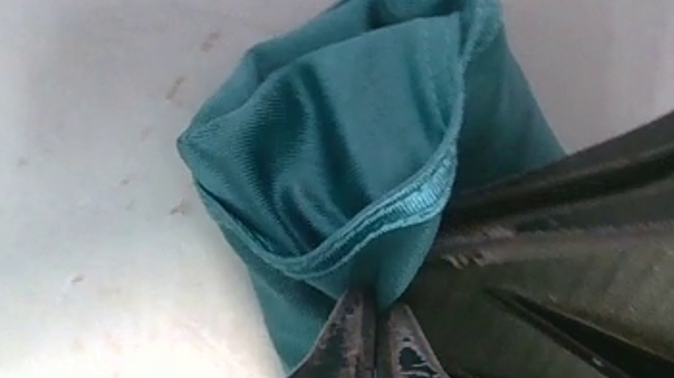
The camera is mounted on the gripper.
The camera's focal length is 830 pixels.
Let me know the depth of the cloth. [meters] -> 0.150
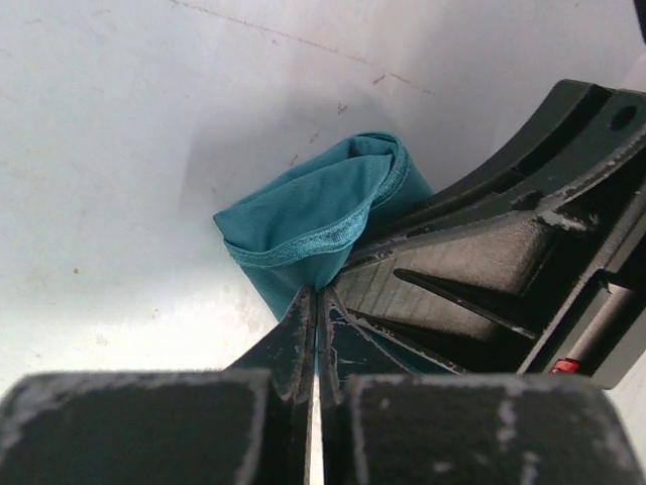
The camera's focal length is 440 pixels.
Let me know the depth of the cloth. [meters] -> 0.140
